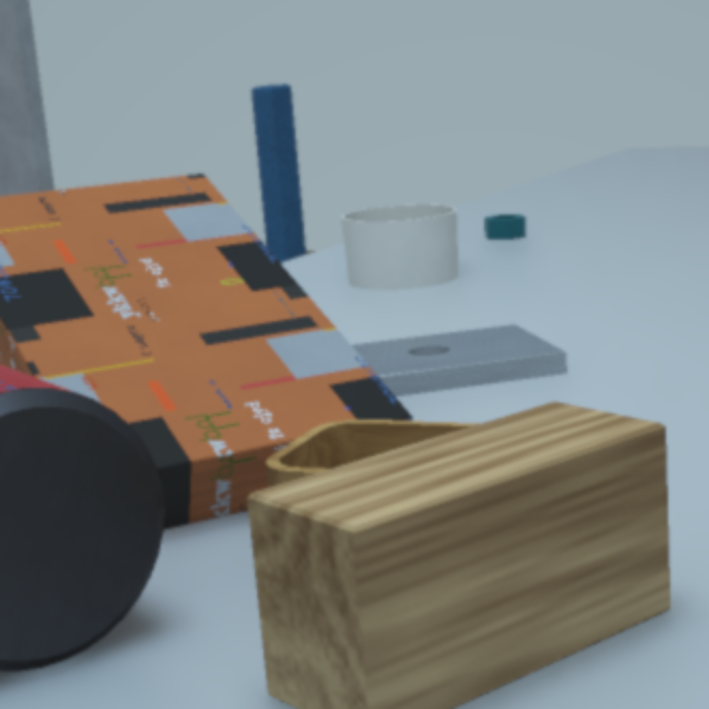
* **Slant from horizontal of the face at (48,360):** 22°
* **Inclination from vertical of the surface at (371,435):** 0°
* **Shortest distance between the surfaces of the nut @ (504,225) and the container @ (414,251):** 10.7 centimeters
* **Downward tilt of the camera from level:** 13°
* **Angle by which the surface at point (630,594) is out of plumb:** 0°
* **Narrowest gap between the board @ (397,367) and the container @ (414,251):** 17.0 centimeters
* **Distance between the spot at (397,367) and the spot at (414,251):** 23.7 centimeters
